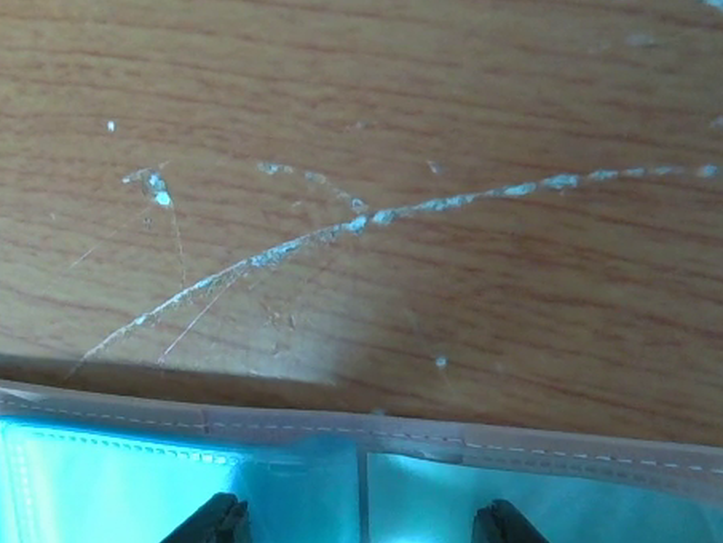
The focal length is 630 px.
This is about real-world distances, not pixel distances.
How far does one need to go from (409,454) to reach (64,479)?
0.195 feet

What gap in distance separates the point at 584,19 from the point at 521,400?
5.3 centimetres

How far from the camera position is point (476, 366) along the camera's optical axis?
0.094 m

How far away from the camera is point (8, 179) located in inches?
4.44

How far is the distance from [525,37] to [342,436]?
0.215ft

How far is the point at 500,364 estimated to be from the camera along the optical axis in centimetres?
9.3

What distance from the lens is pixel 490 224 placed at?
0.297 feet

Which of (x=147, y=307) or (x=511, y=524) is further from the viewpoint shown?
(x=147, y=307)

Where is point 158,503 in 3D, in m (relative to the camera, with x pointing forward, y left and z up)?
(0.101, 0.034, -0.039)

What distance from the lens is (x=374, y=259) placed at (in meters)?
0.096

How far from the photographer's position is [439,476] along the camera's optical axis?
97 mm

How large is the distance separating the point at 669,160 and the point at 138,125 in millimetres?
81

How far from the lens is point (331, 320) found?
0.327 feet

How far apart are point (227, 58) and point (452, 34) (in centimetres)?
3.5

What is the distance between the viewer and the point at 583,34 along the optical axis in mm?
84

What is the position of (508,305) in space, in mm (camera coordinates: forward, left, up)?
(92, -21, -5)

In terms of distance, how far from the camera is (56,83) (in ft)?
0.351

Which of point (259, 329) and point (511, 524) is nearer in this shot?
point (511, 524)

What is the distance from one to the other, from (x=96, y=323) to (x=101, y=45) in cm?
4.7

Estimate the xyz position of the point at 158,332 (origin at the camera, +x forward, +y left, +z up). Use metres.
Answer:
(0.109, 0.036, -0.011)
